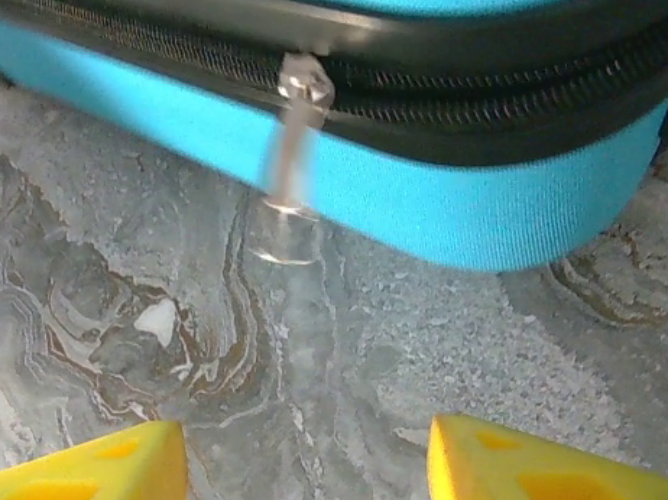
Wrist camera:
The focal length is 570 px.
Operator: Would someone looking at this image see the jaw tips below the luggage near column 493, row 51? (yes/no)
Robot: Yes.
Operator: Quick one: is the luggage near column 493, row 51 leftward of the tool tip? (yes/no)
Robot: No.
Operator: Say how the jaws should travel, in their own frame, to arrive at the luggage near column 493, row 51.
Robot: Right by 0.035 m, up by 0.058 m, forward by 0.040 m.
